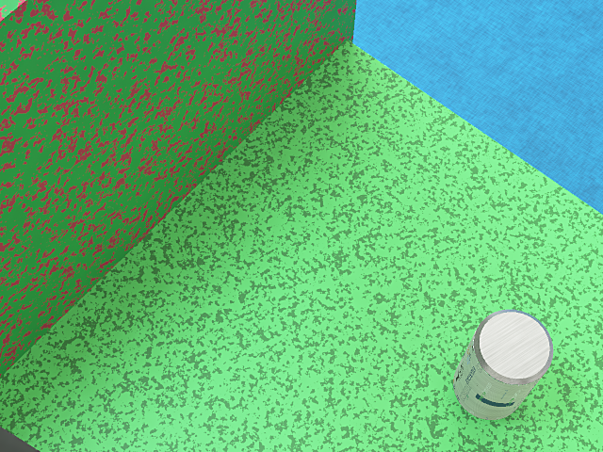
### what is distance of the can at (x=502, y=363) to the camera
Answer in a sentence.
The can at (x=502, y=363) lies at roughly 788 mm from the camera.

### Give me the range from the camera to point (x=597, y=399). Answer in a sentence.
The z-distance from the camera to point (x=597, y=399) is 901 mm.

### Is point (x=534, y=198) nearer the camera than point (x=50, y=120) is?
Nope

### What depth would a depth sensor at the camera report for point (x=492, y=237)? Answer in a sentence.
The distance from the camera to point (x=492, y=237) is 973 mm.

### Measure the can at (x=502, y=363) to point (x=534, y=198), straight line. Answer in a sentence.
The can at (x=502, y=363) and point (x=534, y=198) sit about 261 mm from each other.

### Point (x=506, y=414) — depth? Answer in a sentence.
From the viewpoint of this photo, point (x=506, y=414) is 877 mm away.

